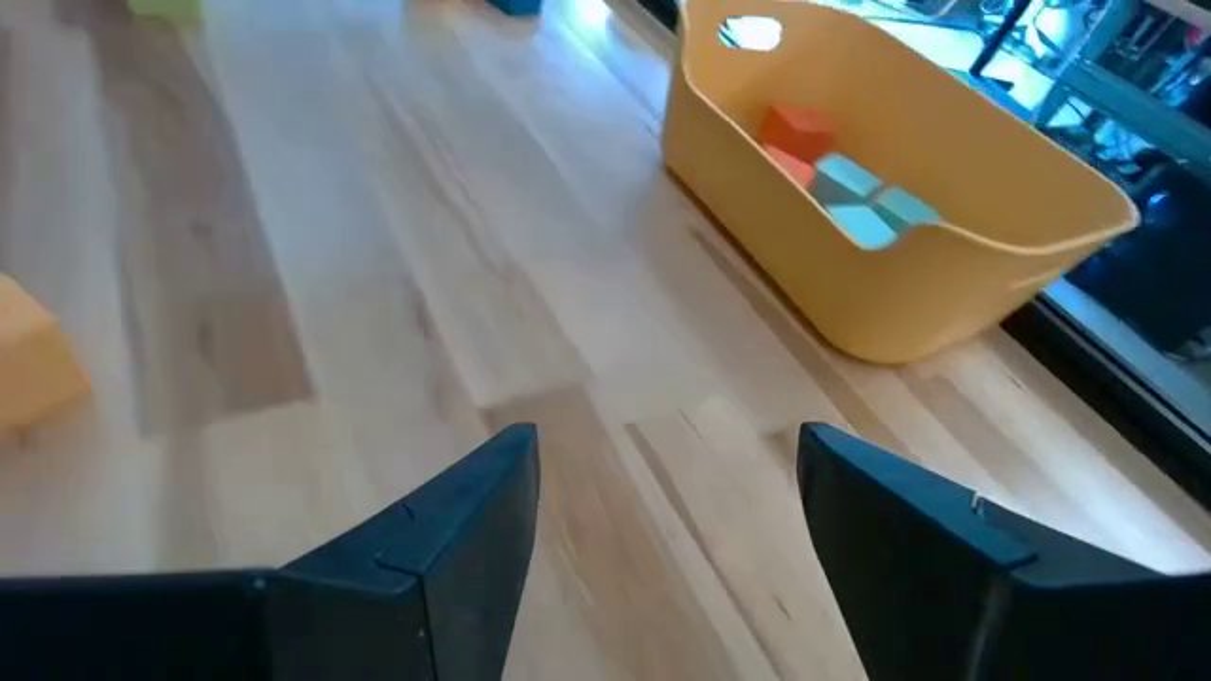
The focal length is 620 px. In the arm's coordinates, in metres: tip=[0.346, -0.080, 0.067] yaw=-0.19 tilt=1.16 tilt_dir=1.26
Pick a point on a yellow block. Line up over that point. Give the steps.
Yellow block: pixel (44, 381)
Spot straight below the gripper: (579, 617)
Gap right in the picture: about -0.143 m
Gap up in the picture: about 0.038 m
Picture right, in the arm's axes = (cos(yaw), sin(yaw)) = (cos(-0.19), sin(-0.19)) = (0.982, -0.189)
Picture up, in the arm's axes = (-sin(yaw), cos(yaw)) = (0.189, 0.982)
Move = gap right * picture right + gap up * picture up = -0.143 * (0.982, -0.189) + 0.038 * (0.189, 0.982) = (-0.133, 0.064) m
New position = tip + move = (0.346, -0.080) + (-0.133, 0.064) = (0.213, -0.016) m
Length of the move = sqrt((-0.133)^2 + 0.064^2) = 0.148 m
Lined up to begin with (within 0.02 m)? 0.148 >= 0.02, so no
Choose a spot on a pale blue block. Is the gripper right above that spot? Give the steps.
Pale blue block: pixel (846, 182)
Spot straight below the gripper: (579, 617)
Gap right in the picture: about 0.120 m
Gap up in the picture: about 0.212 m
Picture right, in the arm's axes = (cos(yaw), sin(yaw)) = (cos(-0.19), sin(-0.19)) = (0.982, -0.189)
Picture up, in the arm's axes = (-sin(yaw), cos(yaw)) = (0.189, 0.982)
Move = gap right * picture right + gap up * picture up = 0.120 * (0.982, -0.189) + 0.212 * (0.189, 0.982) = (0.158, 0.186) m
New position = tip + move = (0.346, -0.080) + (0.158, 0.186) = (0.504, 0.106) m
Length of the move = sqrt(0.158^2 + 0.186^2) = 0.244 m
Lined up (within 0.02 m)? 0.244 >= 0.02, so no
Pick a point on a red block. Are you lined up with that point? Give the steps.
Red block: pixel (797, 129)
Spot straight below the gripper: (579, 617)
Gap right in the picture: about 0.105 m
Gap up in the picture: about 0.261 m
Picture right, in the arm's axes = (cos(yaw), sin(yaw)) = (cos(-0.19), sin(-0.19)) = (0.982, -0.189)
Picture up, in the arm's axes = (-sin(yaw), cos(yaw)) = (0.189, 0.982)
Move = gap right * picture right + gap up * picture up = 0.105 * (0.982, -0.189) + 0.261 * (0.189, 0.982) = (0.152, 0.236) m
New position = tip + move = (0.346, -0.080) + (0.152, 0.236) = (0.498, 0.156) m
Length of the move = sqrt(0.152^2 + 0.236^2) = 0.281 m
Lined up (within 0.02 m)? 0.281 >= 0.02, so no
